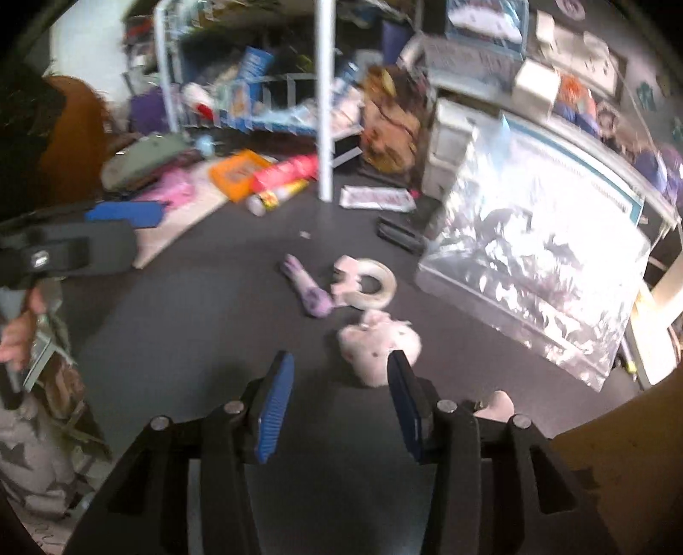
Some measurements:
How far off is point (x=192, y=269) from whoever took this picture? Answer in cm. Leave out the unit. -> 21.8
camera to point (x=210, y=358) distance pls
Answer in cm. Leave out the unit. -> 16.5
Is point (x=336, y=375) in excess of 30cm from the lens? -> Nope.
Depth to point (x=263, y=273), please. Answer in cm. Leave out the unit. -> 21.6
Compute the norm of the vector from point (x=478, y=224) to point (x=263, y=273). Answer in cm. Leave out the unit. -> 18.2
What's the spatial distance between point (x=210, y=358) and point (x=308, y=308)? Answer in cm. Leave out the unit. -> 8.1
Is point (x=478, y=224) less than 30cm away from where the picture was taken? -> Yep.
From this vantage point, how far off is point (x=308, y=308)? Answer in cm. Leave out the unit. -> 18.7
